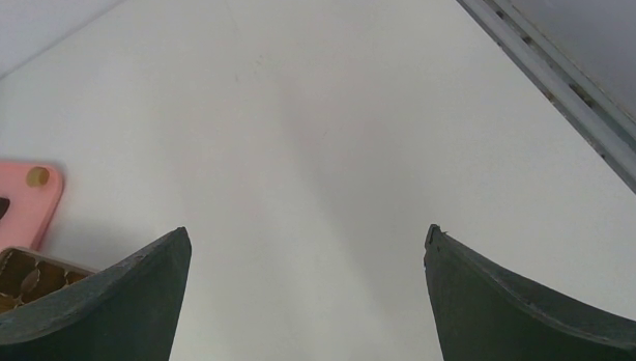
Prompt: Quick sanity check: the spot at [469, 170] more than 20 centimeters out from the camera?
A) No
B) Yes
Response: B) Yes

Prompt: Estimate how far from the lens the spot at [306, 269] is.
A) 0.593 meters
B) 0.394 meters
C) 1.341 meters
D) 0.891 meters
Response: B) 0.394 meters

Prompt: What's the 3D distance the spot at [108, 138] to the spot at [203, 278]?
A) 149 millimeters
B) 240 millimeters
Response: B) 240 millimeters

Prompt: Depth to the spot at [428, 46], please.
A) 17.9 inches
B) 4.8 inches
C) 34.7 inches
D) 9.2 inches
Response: A) 17.9 inches

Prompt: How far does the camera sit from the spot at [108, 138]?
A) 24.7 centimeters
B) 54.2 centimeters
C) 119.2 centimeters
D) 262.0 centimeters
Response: B) 54.2 centimeters

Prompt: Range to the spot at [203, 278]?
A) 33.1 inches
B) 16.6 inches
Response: B) 16.6 inches

